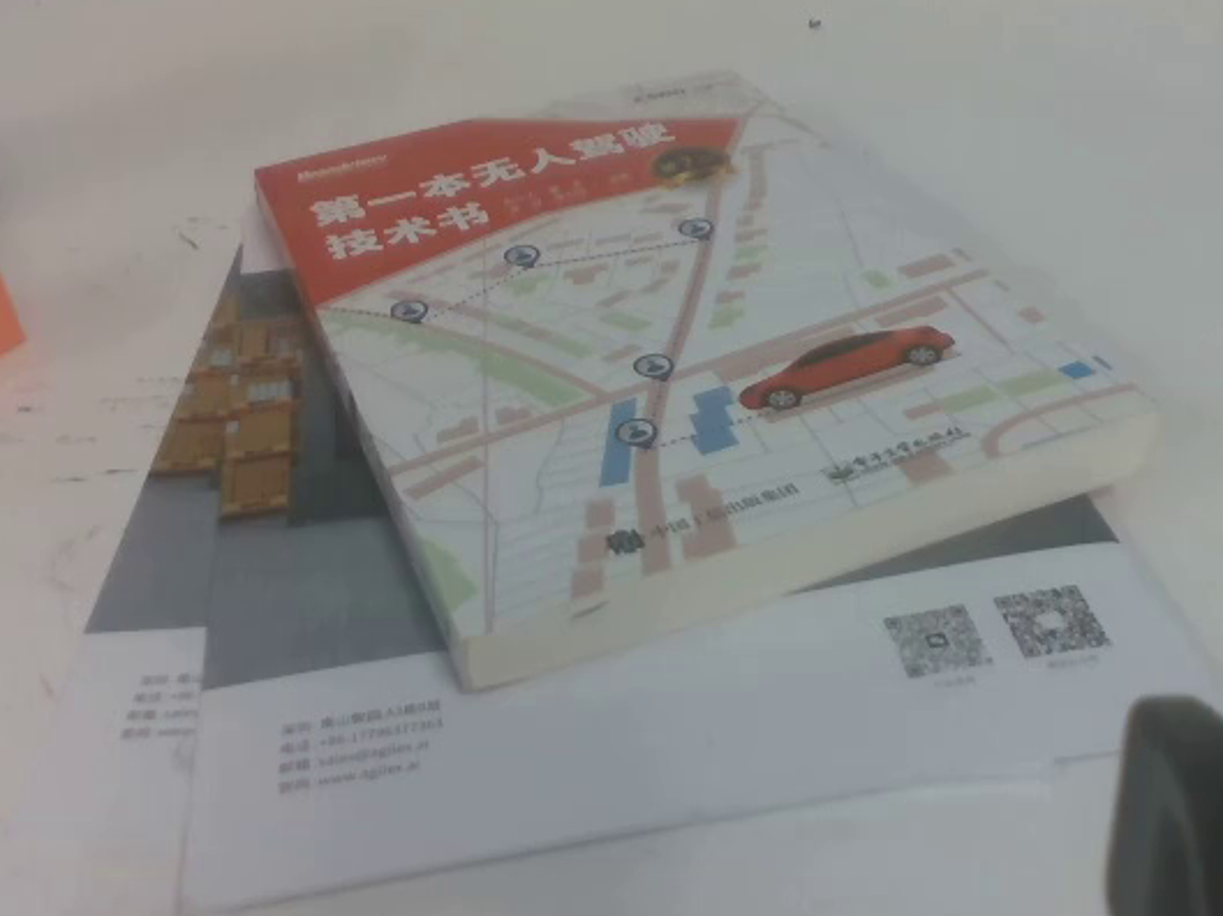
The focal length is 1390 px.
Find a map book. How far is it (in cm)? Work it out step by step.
Position in the image: (685, 364)
Edges: (362, 436), (958, 237)
Apparent size = √((958 − 362)² + (436 − 237)²) = 628 px
Actual size ≈ 18.0 cm
Distance from the camera = focal length × actual size / apparent size = 1390 × 18.0 / 628 = 39.8 cm
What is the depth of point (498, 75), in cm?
56.5
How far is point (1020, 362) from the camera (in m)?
0.355
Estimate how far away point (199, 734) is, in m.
0.300
